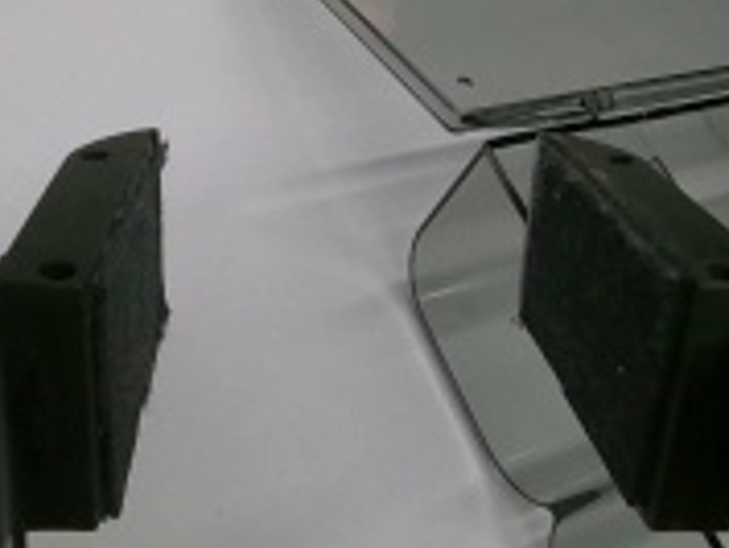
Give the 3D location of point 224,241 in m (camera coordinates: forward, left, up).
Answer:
(0.187, 0.030, 0.007)

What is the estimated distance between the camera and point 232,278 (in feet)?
0.60

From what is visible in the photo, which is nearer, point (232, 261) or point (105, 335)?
point (105, 335)

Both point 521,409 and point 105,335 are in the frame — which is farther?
point 521,409

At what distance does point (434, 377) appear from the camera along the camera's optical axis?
0.624ft

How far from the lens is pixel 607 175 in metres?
0.10

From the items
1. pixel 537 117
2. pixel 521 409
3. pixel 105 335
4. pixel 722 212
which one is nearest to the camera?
pixel 105 335

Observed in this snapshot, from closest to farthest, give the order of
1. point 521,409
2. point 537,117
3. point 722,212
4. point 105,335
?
1. point 105,335
2. point 537,117
3. point 521,409
4. point 722,212

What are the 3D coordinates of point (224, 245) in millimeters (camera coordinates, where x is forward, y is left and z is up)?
(186, 30, 6)

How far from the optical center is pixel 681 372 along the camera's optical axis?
0.09 metres

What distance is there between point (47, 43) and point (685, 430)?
0.16 metres

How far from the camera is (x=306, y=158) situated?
20.5 centimetres

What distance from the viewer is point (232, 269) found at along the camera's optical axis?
0.604 ft

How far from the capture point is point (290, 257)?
0.626 feet

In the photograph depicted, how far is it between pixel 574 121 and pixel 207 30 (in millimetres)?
91

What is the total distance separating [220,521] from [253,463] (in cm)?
1.2

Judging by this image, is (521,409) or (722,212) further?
(722,212)

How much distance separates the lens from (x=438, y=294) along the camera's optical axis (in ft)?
0.65

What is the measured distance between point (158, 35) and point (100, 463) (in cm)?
14.7

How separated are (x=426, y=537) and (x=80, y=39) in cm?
13.0

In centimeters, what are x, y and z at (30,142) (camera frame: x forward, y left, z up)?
(18.0, 7.0, 2.7)

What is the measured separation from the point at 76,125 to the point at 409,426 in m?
0.09

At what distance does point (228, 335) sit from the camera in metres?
0.18
